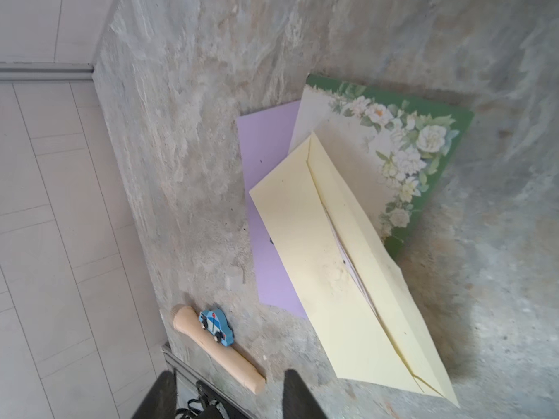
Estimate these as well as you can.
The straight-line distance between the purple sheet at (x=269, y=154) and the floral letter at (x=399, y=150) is 129 mm.
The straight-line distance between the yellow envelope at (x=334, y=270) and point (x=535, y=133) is 153 mm.
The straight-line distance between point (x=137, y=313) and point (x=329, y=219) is 678 mm.
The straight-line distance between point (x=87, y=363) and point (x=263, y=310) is 570 mm.
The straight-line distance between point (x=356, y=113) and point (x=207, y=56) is 210 mm.
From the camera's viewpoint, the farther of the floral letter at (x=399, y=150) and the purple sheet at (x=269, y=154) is the purple sheet.
